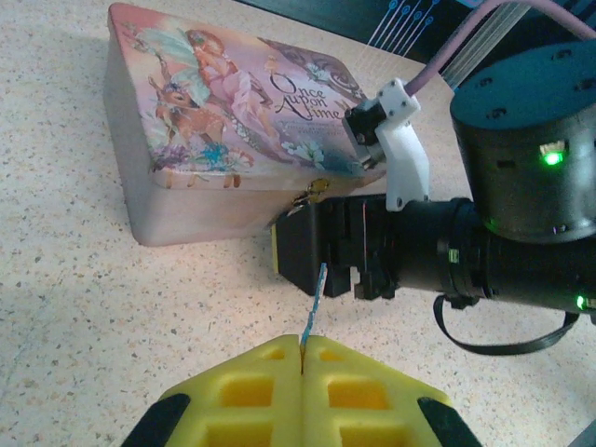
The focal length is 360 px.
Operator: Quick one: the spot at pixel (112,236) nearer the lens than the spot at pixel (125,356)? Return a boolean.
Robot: False
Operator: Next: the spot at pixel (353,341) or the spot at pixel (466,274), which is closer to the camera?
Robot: The spot at pixel (466,274).
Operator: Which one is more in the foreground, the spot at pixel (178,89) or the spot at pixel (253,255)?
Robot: The spot at pixel (178,89).
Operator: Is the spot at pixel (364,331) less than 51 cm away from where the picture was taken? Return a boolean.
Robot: True
